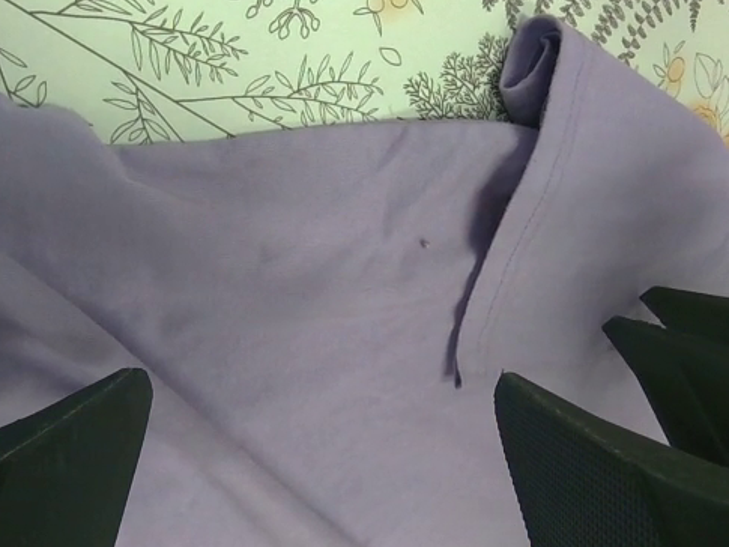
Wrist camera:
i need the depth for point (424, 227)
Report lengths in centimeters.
Point (424, 227) lies at roughly 22.7 cm from the camera.

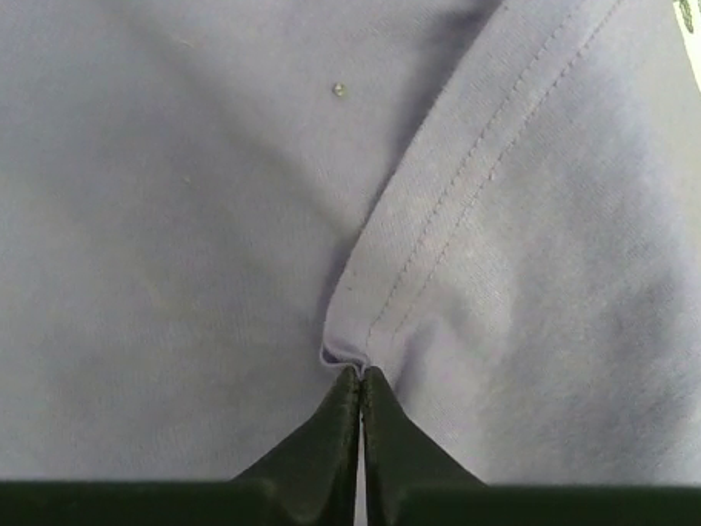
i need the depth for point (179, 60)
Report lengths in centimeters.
Point (179, 60) lies at roughly 13.7 cm from the camera.

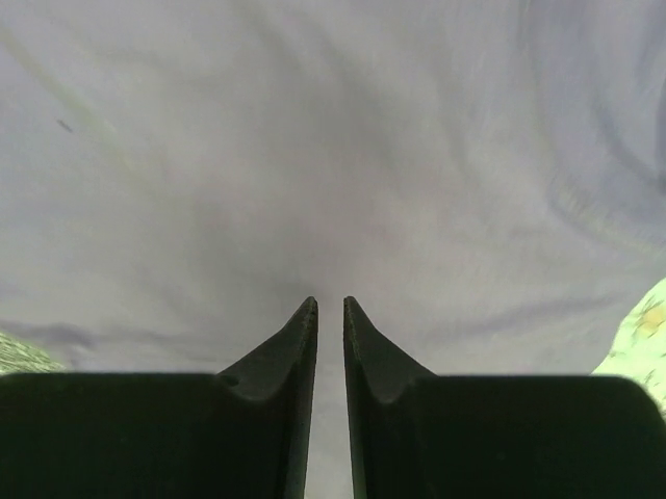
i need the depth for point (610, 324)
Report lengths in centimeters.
Point (610, 324) lies at roughly 18.9 cm from the camera.

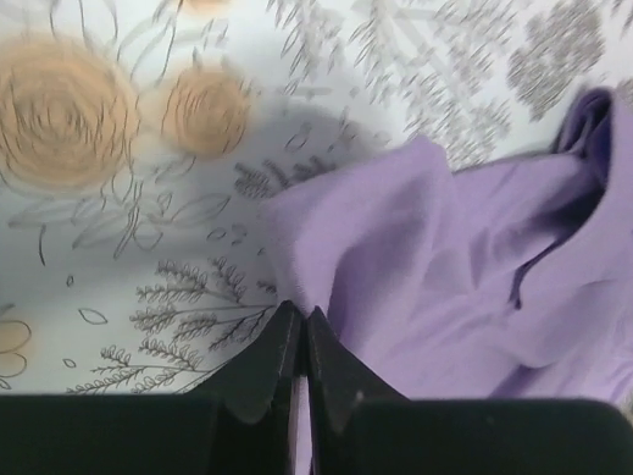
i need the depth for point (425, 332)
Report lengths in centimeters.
Point (425, 332) lies at roughly 25.8 cm from the camera.

